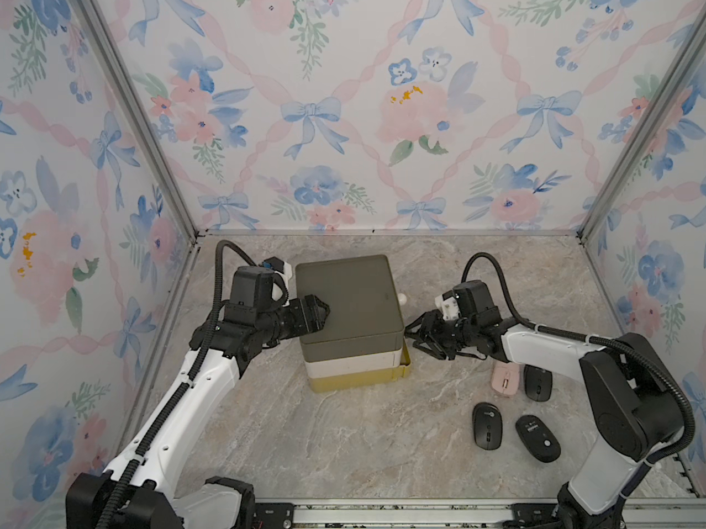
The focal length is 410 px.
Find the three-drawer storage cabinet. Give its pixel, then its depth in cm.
(361, 340), 77.3 cm
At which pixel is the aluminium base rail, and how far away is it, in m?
(676, 527), 0.776 m
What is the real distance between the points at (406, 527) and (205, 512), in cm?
39.5
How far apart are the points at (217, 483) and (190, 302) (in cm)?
54.0
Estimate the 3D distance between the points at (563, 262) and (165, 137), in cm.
111.3
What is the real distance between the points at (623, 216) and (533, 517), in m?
0.80
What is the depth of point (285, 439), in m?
0.86
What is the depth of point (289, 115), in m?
0.99
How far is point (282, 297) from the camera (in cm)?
68.7
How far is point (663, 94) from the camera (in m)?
0.91
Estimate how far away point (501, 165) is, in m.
1.10
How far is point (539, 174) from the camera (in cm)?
112.2
